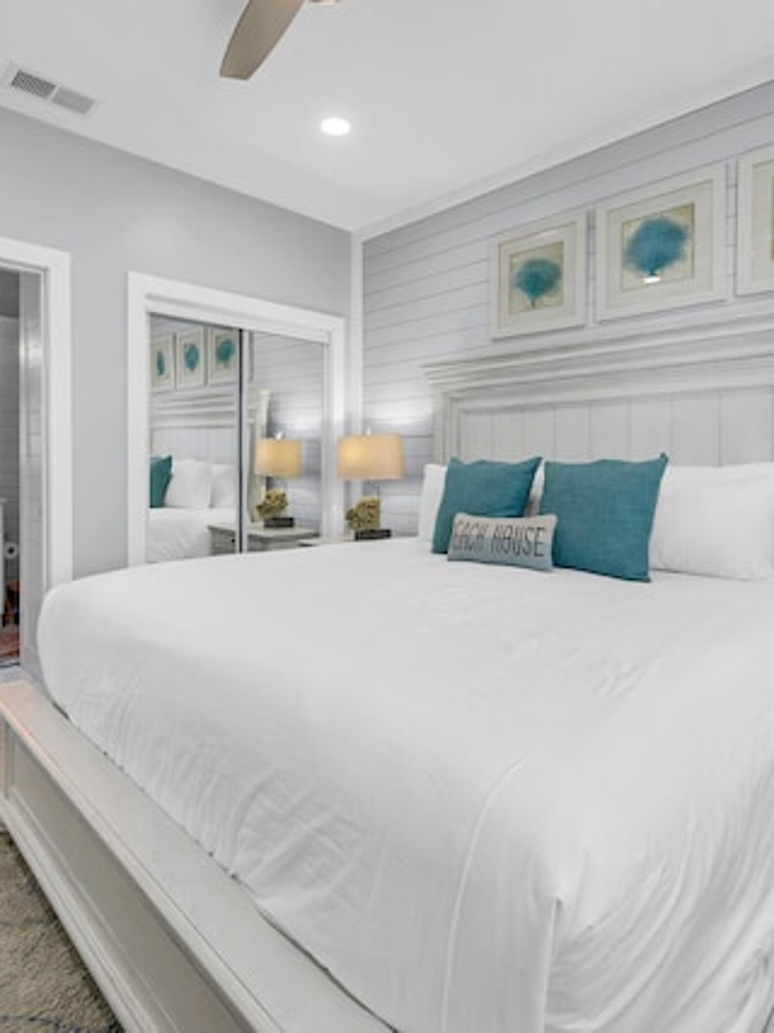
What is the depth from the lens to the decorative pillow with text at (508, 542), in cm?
243.8
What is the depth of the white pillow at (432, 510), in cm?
322.1
